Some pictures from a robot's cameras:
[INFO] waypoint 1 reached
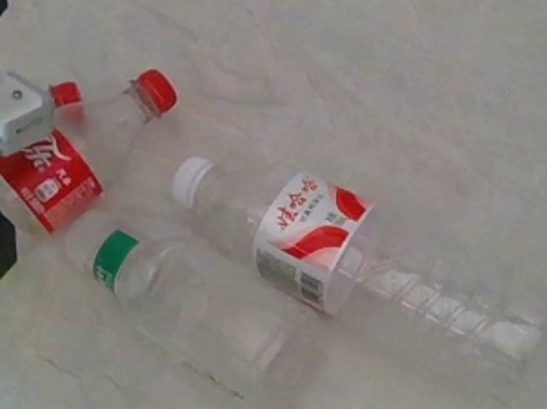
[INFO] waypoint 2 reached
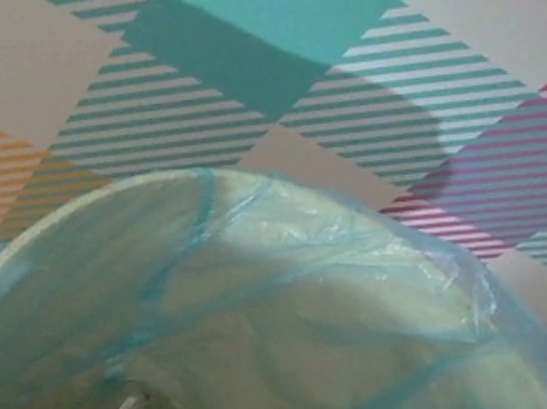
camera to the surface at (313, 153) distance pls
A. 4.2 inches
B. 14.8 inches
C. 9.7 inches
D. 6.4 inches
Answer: B.
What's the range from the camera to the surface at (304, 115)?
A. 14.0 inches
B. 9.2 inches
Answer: A.
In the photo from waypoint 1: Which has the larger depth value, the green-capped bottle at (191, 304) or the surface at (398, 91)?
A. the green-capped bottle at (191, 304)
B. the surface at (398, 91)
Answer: B.
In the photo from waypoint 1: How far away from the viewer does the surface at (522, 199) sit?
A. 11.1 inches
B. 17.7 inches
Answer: B.
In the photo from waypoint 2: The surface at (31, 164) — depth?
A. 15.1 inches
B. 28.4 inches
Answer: A.
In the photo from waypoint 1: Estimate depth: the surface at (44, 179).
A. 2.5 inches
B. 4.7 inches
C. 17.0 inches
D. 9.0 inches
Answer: C.
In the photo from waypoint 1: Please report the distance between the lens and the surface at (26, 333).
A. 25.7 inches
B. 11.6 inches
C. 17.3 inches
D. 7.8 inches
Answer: C.
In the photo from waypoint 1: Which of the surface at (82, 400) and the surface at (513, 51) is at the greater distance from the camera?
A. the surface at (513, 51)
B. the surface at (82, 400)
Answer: A.
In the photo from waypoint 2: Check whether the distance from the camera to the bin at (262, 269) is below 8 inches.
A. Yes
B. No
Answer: B.
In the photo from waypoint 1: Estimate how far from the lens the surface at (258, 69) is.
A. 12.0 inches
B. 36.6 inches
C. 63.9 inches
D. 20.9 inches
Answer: D.
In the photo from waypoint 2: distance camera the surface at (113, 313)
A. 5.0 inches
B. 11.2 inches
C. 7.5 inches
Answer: B.
